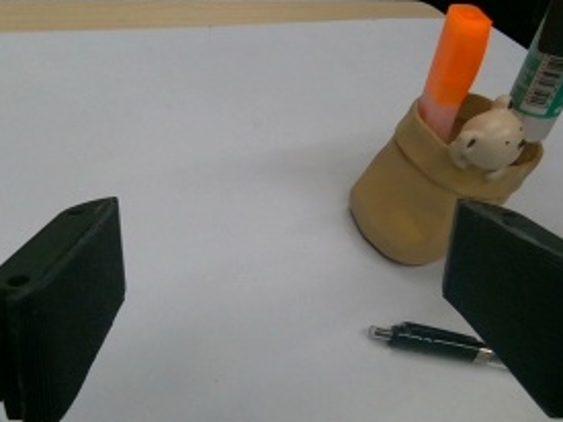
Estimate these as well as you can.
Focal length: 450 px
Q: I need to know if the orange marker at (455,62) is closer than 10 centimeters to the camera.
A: no
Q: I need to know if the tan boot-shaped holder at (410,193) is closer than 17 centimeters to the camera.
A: no
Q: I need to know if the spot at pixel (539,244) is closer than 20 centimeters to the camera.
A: yes
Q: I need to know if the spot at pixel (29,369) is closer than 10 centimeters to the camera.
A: yes
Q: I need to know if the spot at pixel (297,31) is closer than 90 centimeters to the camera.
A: yes
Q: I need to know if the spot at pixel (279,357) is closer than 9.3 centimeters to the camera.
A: no
